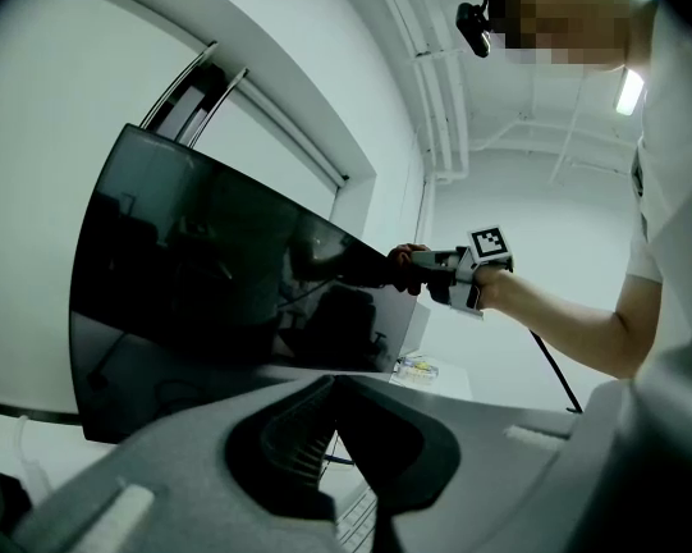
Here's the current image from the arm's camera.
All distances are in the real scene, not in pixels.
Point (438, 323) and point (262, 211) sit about 206.9 cm from each other.
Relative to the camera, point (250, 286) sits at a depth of 21.0 cm.
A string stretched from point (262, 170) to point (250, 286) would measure 61.9 cm.
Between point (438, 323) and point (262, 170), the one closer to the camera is point (262, 170).
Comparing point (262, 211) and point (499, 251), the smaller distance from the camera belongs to point (262, 211).
